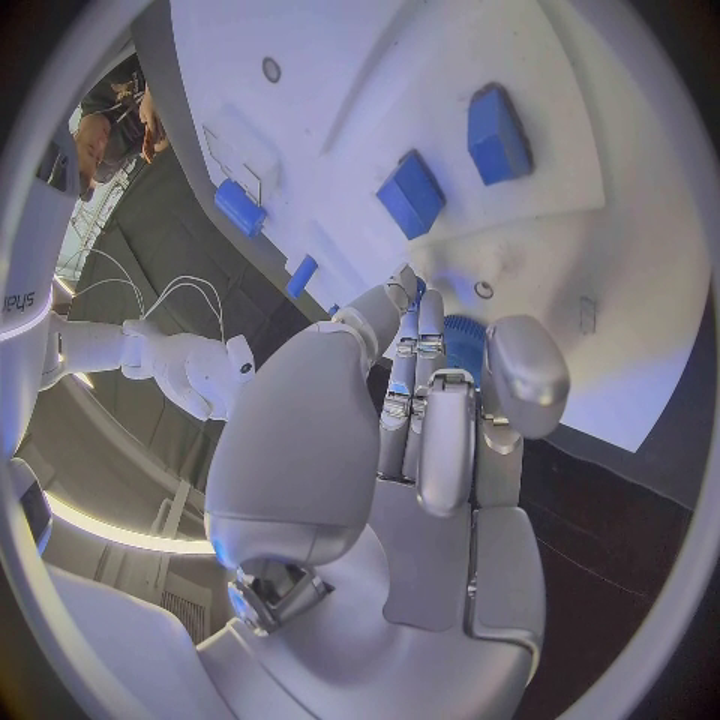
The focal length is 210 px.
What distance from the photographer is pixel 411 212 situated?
0.064 m

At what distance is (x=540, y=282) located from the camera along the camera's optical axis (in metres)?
0.068

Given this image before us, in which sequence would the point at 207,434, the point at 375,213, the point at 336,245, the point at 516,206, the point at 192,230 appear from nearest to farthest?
the point at 516,206
the point at 375,213
the point at 336,245
the point at 192,230
the point at 207,434

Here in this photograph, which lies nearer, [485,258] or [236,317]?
[485,258]

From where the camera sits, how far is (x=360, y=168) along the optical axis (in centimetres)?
8.4

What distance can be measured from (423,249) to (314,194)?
0.086 meters

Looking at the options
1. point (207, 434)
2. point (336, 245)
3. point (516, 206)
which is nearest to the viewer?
point (516, 206)

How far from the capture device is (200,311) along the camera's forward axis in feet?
3.034

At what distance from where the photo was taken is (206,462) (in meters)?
1.028

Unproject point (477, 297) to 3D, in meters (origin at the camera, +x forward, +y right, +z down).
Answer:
(0.105, 0.066, -0.029)

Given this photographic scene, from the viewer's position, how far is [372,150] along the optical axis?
7.1 cm

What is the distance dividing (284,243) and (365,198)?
0.187m

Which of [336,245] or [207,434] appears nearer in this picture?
[336,245]

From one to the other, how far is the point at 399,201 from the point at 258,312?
47.36 inches

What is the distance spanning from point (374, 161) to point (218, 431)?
1.420 metres

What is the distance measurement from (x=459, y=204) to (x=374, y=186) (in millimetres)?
45

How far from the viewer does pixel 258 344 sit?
1.097m

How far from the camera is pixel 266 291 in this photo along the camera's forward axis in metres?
1.079

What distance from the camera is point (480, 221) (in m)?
0.065

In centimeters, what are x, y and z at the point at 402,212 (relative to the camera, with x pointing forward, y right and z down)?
(6.7, 1.4, -4.4)

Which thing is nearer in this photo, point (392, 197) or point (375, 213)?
point (392, 197)

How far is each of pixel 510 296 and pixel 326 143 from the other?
11.5cm

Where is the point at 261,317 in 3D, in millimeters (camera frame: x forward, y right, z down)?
(1087, -597, -204)
